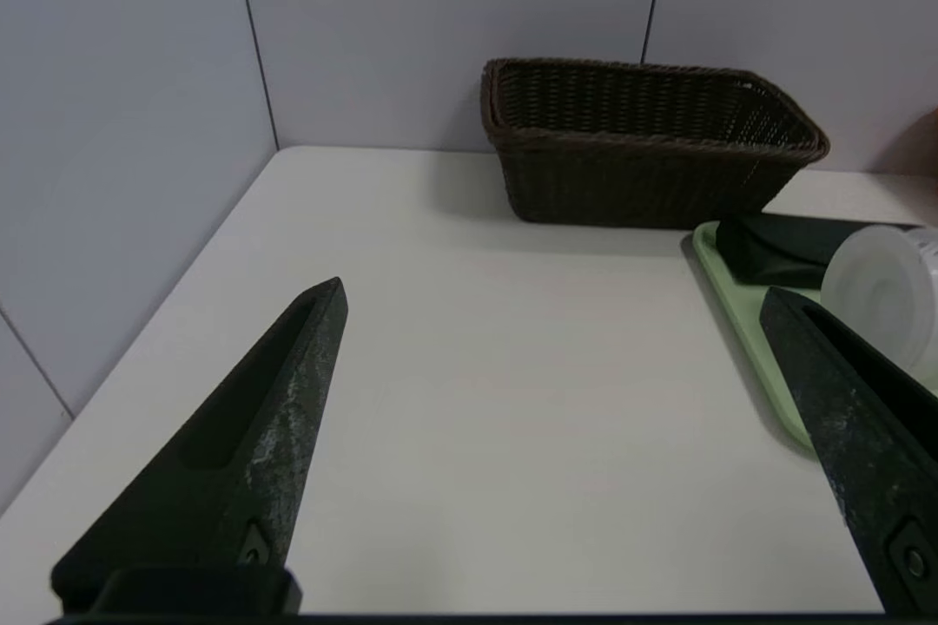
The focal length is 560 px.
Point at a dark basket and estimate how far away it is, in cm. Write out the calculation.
Position in the image: (643, 146)
Edge pixels: (488, 136), (823, 157)
Apparent size = √((823 - 488)² + (157 - 136)²) = 336 px
Physical size ≈ 27.1 cm
Distance = focal length · physical size / apparent size = 560 · 27.1 / 336 = 45.2 cm
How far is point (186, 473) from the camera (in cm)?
7.1
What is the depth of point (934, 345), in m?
0.319
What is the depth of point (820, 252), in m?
0.452
